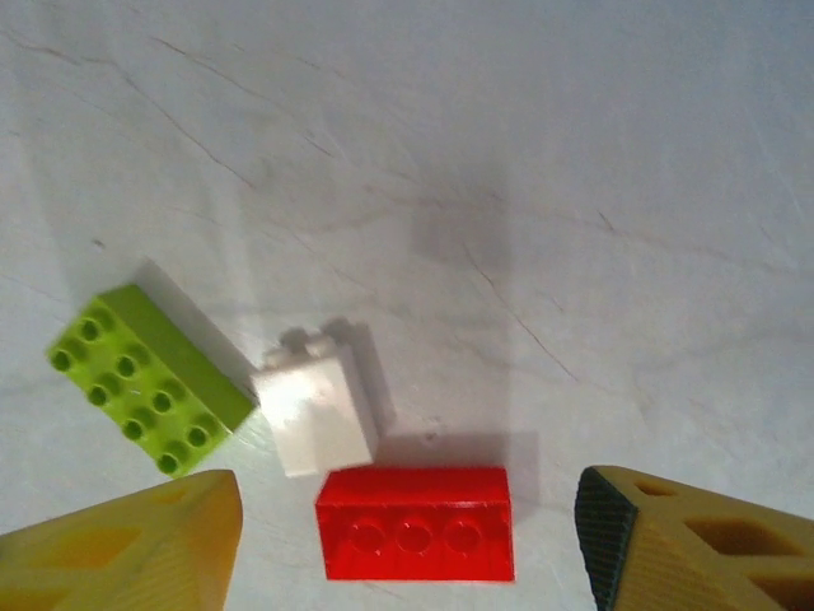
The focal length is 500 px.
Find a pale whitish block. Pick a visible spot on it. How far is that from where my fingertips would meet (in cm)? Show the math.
Where the fingertips would meet: pixel (408, 495), depth ≈ 9.3 cm
Pale whitish block: pixel (309, 388), depth ≈ 16.4 cm
Ahead = object depth - fingertip depth = 16.4 - 9.3 = 7.1 cm
Right of the fingertips ≈ -3.1 cm
Down from the fingertips ≈ -0.8 cm
Distance = sqrt(ahead^2 + right^2 + down^2) = sqrt(7.1^2 + (-3.1)^2 + (-0.8)^2) = 7.8 cm
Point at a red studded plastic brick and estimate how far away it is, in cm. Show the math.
Pixel: (397, 525)
Opposite edges: (318, 524), (510, 524)
Span in the image = 510 - 318 = 192 px
Physical span ≈ 6.4 cm
Depth = focal length * physical span / span in the image = 500 * 6.4 / 192 = 16.7 cm
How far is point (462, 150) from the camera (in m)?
0.154
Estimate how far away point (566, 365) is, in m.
0.167
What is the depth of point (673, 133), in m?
0.145
